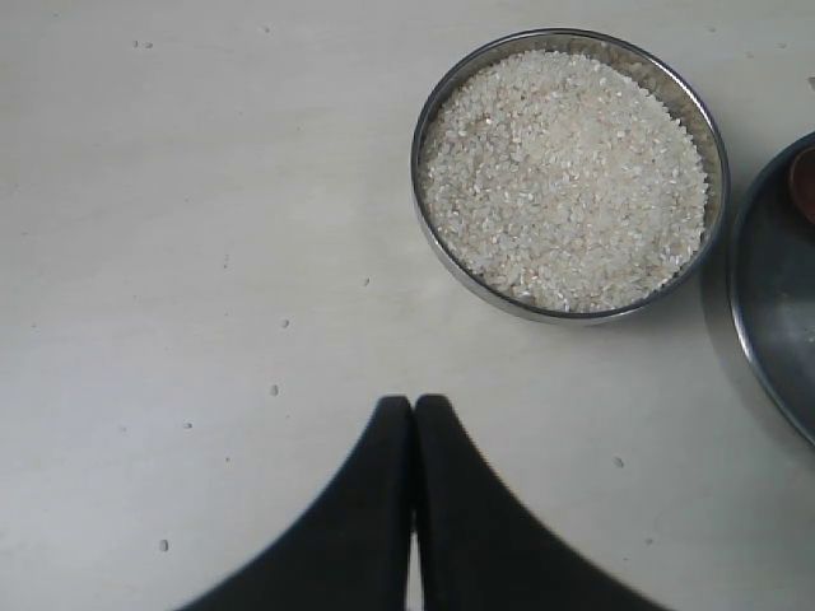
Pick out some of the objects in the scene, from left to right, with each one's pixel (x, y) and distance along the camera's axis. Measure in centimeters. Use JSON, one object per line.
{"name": "metal bowl of rice", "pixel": [566, 176], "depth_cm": 29.1}
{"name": "reddish brown round object", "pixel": [802, 167], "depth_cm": 33.2}

